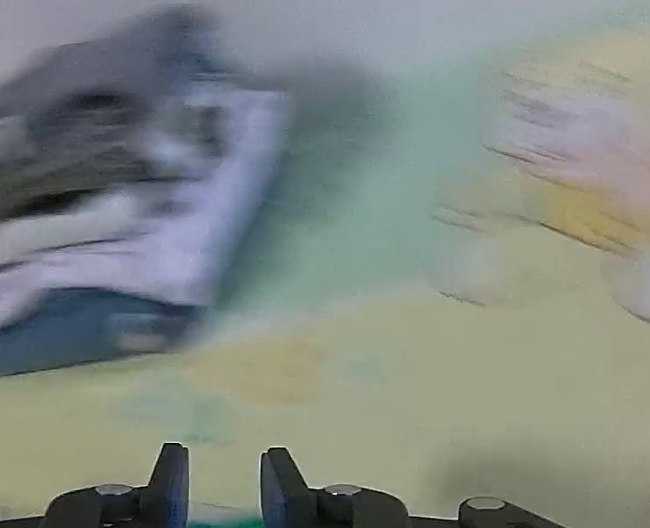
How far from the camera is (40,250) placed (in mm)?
380

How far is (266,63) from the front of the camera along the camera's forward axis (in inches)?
20.08

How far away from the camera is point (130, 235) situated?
0.35 m

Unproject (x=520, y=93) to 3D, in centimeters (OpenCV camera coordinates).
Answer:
(12.4, -10.6, 38.9)

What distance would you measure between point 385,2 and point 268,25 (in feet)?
0.31

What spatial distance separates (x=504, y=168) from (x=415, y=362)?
131mm

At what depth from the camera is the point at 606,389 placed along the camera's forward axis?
0.21 meters

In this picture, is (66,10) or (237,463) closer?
(237,463)

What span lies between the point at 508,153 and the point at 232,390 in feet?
0.64

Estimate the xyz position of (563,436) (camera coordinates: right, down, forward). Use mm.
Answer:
(82, 56, 207)

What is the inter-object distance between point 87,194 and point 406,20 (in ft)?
0.87

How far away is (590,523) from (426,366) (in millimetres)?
103

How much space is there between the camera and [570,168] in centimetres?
31.5

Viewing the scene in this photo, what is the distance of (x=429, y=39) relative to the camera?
0.46 m

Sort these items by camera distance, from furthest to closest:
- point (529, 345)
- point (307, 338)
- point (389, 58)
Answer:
point (389, 58) → point (307, 338) → point (529, 345)

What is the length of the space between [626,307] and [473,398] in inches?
2.74

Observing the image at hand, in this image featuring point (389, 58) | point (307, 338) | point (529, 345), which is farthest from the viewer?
point (389, 58)

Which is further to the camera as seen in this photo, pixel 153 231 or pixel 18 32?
pixel 18 32

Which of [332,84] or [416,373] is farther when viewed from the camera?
[332,84]

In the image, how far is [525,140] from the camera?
0.35 meters

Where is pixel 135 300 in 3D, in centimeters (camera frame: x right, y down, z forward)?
(-10.7, 2.0, 36.1)

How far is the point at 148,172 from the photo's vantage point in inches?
13.70

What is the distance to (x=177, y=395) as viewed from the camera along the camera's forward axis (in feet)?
1.09
